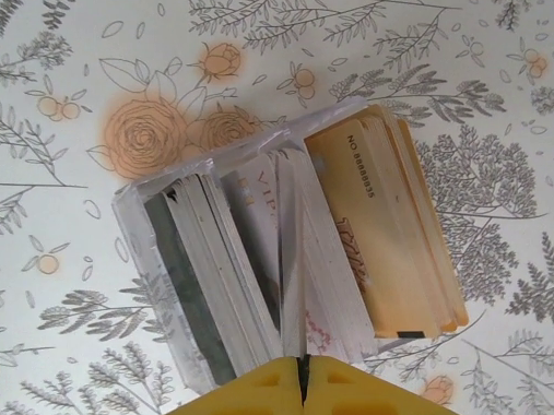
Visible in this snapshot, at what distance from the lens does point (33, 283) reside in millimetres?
211

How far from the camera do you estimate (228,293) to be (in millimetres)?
167

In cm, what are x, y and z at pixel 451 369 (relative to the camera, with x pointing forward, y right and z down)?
(24.1, 10.2, 9.5)

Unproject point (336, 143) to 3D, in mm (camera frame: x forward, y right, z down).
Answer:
(164, 23, -24)

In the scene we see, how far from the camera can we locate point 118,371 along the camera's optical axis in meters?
0.215

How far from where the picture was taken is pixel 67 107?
0.216 m

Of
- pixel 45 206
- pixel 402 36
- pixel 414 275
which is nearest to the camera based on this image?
pixel 414 275

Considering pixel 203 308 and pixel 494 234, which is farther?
pixel 494 234

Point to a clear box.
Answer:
[136,212]

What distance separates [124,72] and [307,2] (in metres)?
0.105

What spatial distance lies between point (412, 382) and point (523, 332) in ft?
0.253

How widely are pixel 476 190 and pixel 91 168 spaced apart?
8.39 inches

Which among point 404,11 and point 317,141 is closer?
point 317,141

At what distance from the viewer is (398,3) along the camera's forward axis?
24.3 cm

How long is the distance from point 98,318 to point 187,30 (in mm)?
154

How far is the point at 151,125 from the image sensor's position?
0.222 m

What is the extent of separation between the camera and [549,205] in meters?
0.254

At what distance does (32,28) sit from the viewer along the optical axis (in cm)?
21.5
